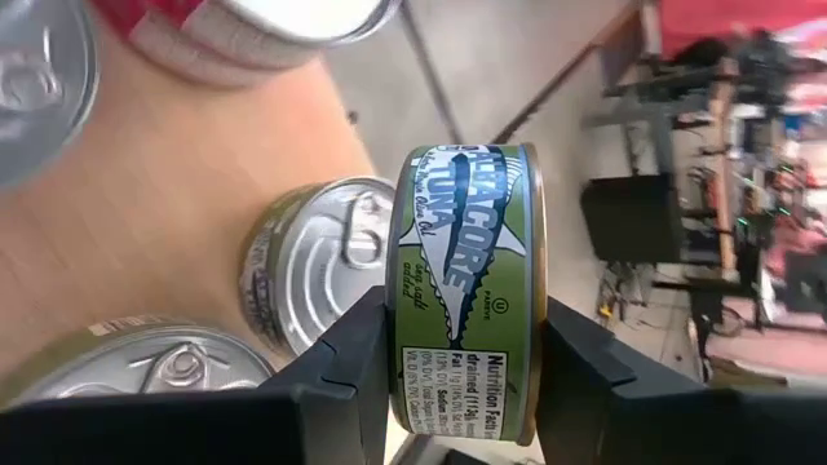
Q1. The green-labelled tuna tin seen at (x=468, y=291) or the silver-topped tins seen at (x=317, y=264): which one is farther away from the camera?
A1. silver-topped tins

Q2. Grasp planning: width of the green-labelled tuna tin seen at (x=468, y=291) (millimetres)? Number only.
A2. 32

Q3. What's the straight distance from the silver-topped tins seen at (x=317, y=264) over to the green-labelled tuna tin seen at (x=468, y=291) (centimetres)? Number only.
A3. 9

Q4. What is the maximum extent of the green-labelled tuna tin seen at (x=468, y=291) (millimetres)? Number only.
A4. 65

